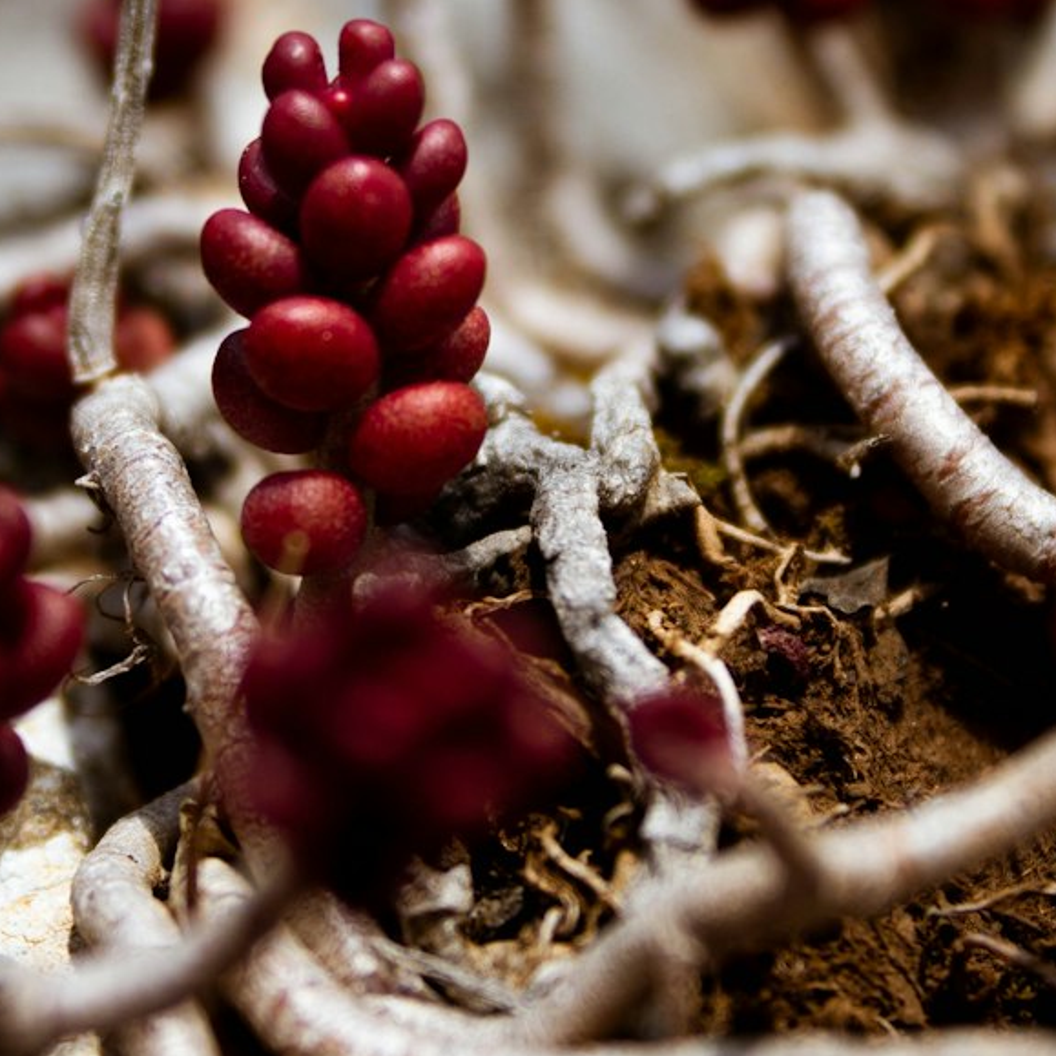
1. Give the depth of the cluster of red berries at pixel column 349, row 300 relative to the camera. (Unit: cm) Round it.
10
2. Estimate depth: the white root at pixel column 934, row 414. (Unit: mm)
115
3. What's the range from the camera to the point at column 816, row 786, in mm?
111
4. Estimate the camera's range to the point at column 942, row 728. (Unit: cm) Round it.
12
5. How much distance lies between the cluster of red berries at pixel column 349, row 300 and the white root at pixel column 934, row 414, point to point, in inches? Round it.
1
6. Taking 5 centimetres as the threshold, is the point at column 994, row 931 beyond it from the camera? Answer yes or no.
yes
